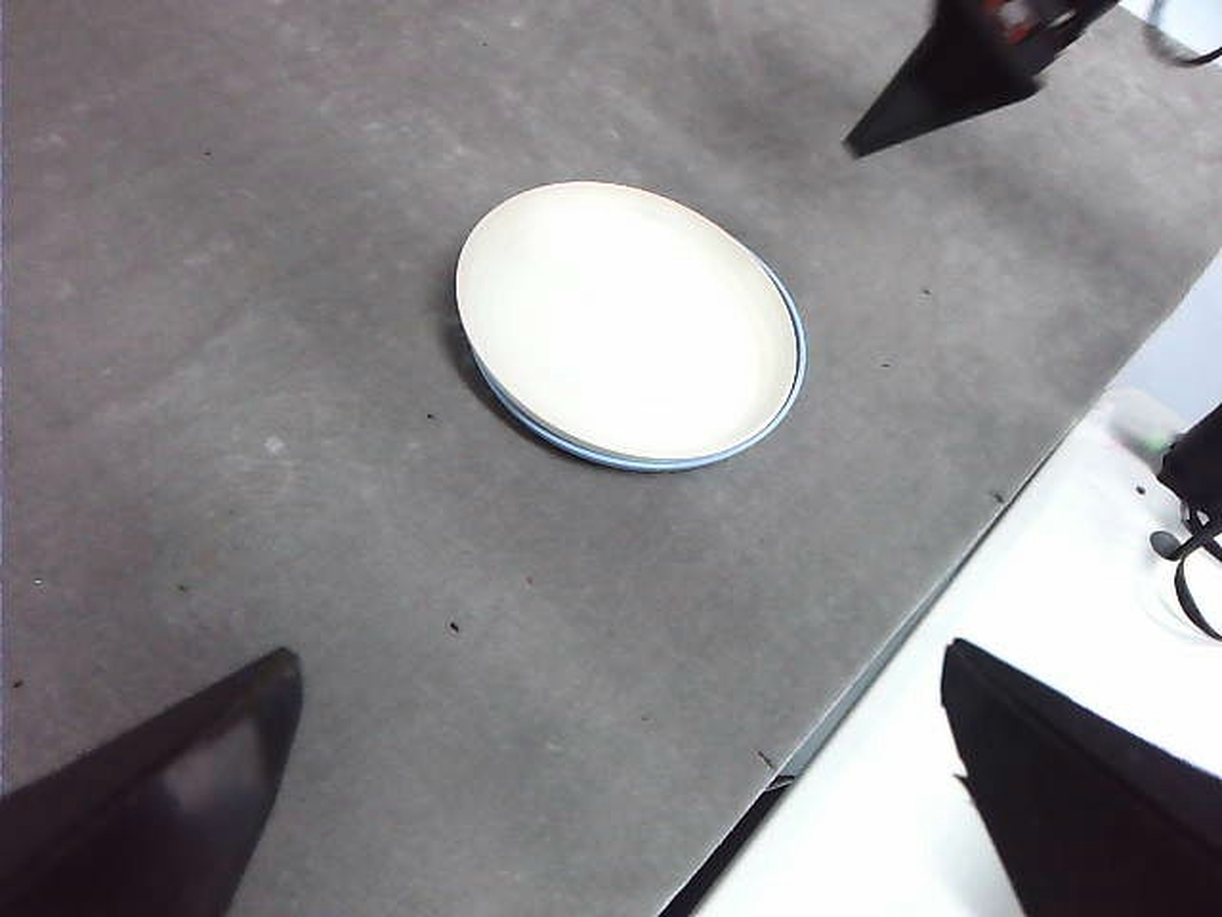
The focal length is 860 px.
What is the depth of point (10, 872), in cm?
7.2
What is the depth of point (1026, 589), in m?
0.478
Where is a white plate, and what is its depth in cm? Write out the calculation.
Location: (642, 342)
Edges: (463, 247), (785, 408)
Size in the image = sqrt((785 - 463)**2 + (408 - 247)**2) = 360 px
True size ~ 20.6 cm
Depth = focal length * true size / size in the image = 860 * 20.6 / 360 = 49.2 cm
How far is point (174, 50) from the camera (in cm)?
59.3
